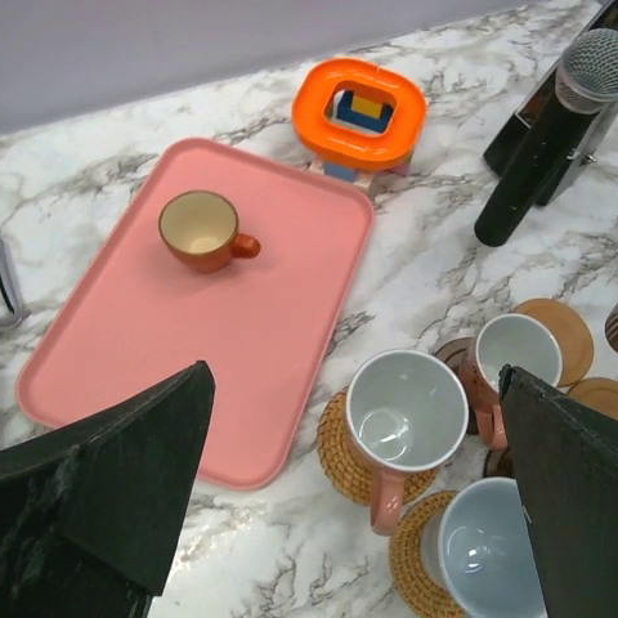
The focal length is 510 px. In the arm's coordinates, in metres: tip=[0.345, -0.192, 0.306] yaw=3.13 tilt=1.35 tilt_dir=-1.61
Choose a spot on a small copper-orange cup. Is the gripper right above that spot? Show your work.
Small copper-orange cup: pixel (197, 222)
Going straight down, the gripper lands at: (313, 500)
Gap right in the image ≈ -0.112 m
Gap up in the image ≈ 0.212 m
Image right, in the arm's axes = (cos(yaw), sin(yaw)) = (cos(3.13), sin(3.13)) = (-1.000, 0.012)
Image up, in the arm's axes = (-sin(yaw), cos(yaw)) = (-0.012, -1.000)
Move = gap right * image right + gap up * image up = -0.112 * (-1.000, 0.012) + 0.212 * (-0.012, -1.000) = (0.109, -0.213) m
New position = tip + move = (0.345, -0.192) + (0.109, -0.213) = (0.454, -0.405) m
Length of the move = sqrt(0.109^2 + (-0.213)^2) = 0.239 m
Lined up (within 0.02 m)? 0.239 >= 0.02, so no
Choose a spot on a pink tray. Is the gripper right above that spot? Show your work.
Pink tray: pixel (139, 316)
Going straight down, the gripper lands at: (313, 500)
Gap right in the image ≈ -0.160 m
Gap up in the image ≈ 0.146 m
Image right, in the arm's axes = (cos(yaw), sin(yaw)) = (cos(3.13), sin(3.13)) = (-1.000, 0.012)
Image up, in the arm's axes = (-sin(yaw), cos(yaw)) = (-0.012, -1.000)
Move = gap right * image right + gap up * image up = -0.160 * (-1.000, 0.012) + 0.146 * (-0.012, -1.000) = (0.158, -0.148) m
New position = tip + move = (0.345, -0.192) + (0.158, -0.148) = (0.503, -0.340) m
Length of the move = sqrt(0.158^2 + (-0.148)^2) = 0.216 m
Lined up (within 0.02 m)? 0.216 >= 0.02, so no
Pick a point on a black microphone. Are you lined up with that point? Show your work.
Black microphone: pixel (598, 67)
Going straight down, the gripper lands at: (313, 500)
Gap right in the image ≈ 0.165 m
Gap up in the image ≈ 0.250 m
Image right, in the arm's axes = (cos(yaw), sin(yaw)) = (cos(3.13), sin(3.13)) = (-1.000, 0.012)
Image up, in the arm's axes = (-sin(yaw), cos(yaw)) = (-0.012, -1.000)
Move = gap right * image right + gap up * image up = 0.165 * (-1.000, 0.012) + 0.250 * (-0.012, -1.000) = (-0.168, -0.248) m
New position = tip + move = (0.345, -0.192) + (-0.168, -0.248) = (0.177, -0.440) m
Length of the move = sqrt((-0.168)^2 + (-0.248)^2) = 0.300 m
Lined up (within 0.02 m)? 0.300 >= 0.02, so no
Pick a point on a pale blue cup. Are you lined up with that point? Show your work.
Pale blue cup: pixel (478, 554)
Going straight down, the gripper lands at: (313, 500)
Gap right in the image ≈ 0.121 m
Gap up in the image ≈ -0.040 m
Image right, in the arm's axes = (cos(yaw), sin(yaw)) = (cos(3.13), sin(3.13)) = (-1.000, 0.012)
Image up, in the arm's axes = (-sin(yaw), cos(yaw)) = (-0.012, -1.000)
Move = gap right * image right + gap up * image up = 0.121 * (-1.000, 0.012) + (-0.040) * (-0.012, -1.000) = (-0.121, 0.041) m
New position = tip + move = (0.345, -0.192) + (-0.121, 0.041) = (0.224, -0.151) m
Length of the move = sqrt((-0.121)^2 + 0.041^2) = 0.128 m
Lined up (within 0.02 m)? 0.128 >= 0.02, so no
